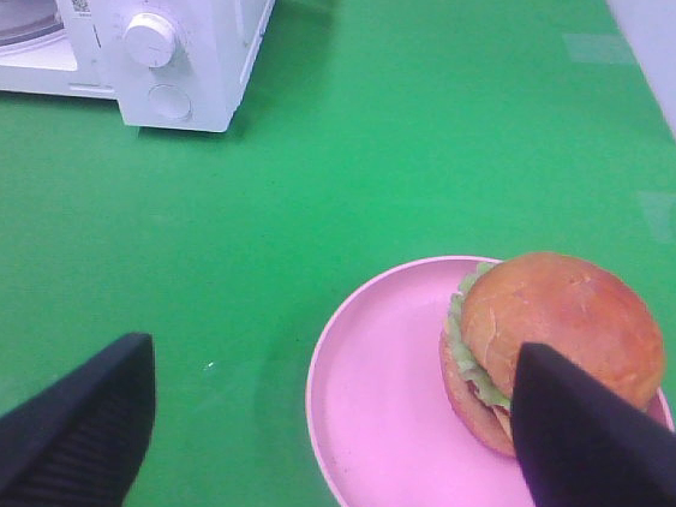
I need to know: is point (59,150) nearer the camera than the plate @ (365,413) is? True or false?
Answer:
false
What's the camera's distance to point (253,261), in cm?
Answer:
45.1 cm from the camera.
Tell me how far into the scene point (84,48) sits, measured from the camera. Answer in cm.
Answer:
Estimated at 46.1 cm.
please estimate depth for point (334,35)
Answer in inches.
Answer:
It's about 25.2 in away.
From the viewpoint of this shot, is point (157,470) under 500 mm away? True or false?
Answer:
true
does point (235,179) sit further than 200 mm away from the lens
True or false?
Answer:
true
